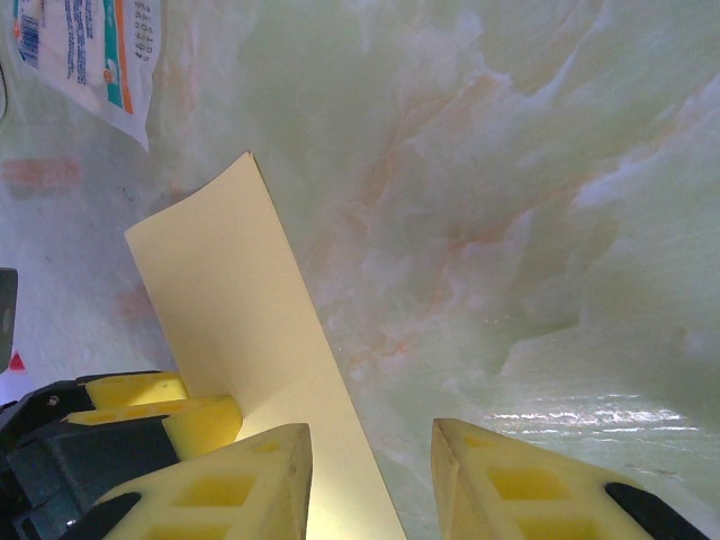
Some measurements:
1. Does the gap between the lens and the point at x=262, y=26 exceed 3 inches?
yes
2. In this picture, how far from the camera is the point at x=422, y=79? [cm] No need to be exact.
11 centimeters
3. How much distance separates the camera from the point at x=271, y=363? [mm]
188 millimeters
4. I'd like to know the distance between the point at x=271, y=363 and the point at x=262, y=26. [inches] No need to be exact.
5 inches
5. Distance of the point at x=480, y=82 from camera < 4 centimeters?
no
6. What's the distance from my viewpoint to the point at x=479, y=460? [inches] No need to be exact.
3 inches
